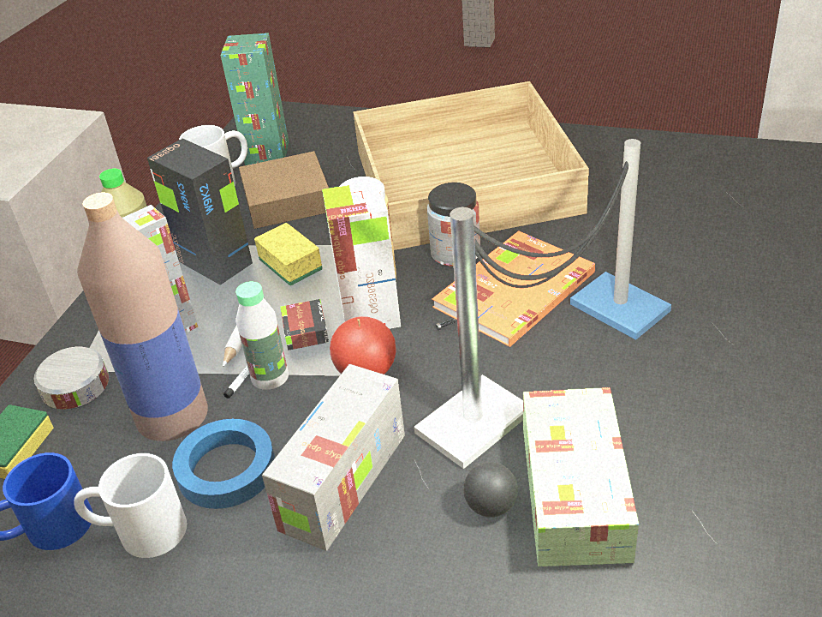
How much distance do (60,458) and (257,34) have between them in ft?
2.56

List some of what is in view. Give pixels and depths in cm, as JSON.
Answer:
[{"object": "book", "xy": [518, 305], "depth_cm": 125.1}, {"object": "can", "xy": [71, 378], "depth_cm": 118.1}]

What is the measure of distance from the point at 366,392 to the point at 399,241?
0.39 metres

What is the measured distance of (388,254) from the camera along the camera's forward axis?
1.18 meters

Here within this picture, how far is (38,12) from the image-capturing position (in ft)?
13.86

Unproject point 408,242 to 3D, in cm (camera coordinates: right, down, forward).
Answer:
(-0.4, -9.6, 138.6)

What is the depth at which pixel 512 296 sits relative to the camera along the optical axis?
1.26 metres

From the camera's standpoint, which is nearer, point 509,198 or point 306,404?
point 306,404

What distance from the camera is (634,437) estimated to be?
108.2 cm

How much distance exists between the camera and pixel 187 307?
49.71 inches

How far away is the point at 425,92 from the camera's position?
11.179ft

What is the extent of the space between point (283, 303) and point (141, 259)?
13.29 inches

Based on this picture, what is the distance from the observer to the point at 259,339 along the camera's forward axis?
1.14 meters

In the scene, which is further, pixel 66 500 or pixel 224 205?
pixel 224 205

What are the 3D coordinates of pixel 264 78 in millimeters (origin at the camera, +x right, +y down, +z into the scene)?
(-229, -359, 1499)

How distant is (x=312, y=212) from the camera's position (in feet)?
4.82

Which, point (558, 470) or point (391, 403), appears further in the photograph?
point (391, 403)

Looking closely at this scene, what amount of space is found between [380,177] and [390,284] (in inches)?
14.65
